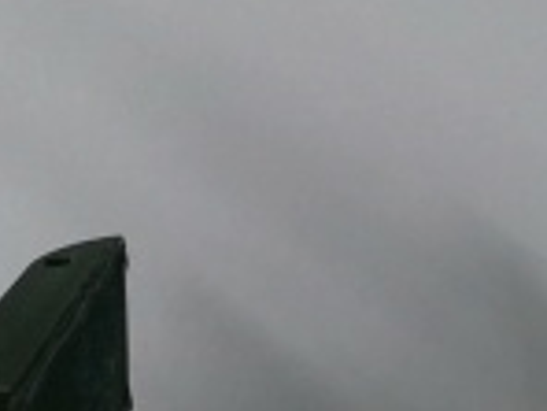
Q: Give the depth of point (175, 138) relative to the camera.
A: approx. 15.3 centimetres
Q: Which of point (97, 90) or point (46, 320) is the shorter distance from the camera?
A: point (46, 320)
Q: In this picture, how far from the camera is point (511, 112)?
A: approx. 15.5 centimetres
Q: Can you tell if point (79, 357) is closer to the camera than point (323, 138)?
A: yes
